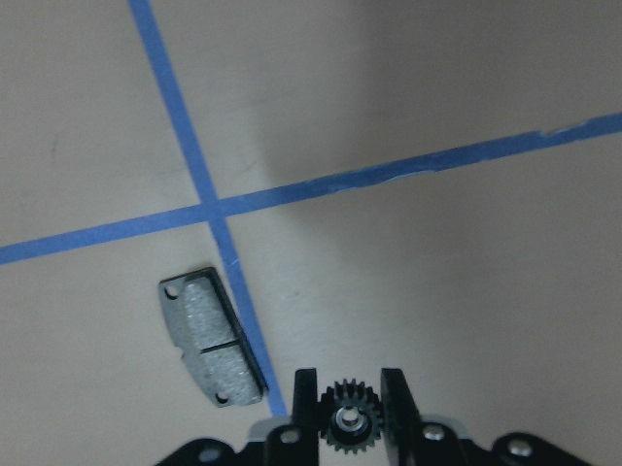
### Which one is less deep in the scene, the surface at (326, 69) or the bearing gear seen at (347, 427)? Use a full sentence.
Of the surface at (326, 69) and the bearing gear seen at (347, 427), nearest the camera position is the bearing gear seen at (347, 427).

### What's the depth to the surface at (328, 74) (cm)? A rough figure will do. Use a full sentence.
The picture puts the surface at (328, 74) at a depth of 22 centimetres.

### The surface at (164, 150) — depth (cm)? A rough figure will do. Answer in a sentence.
The distance between the camera and the surface at (164, 150) comes out to 24 centimetres.

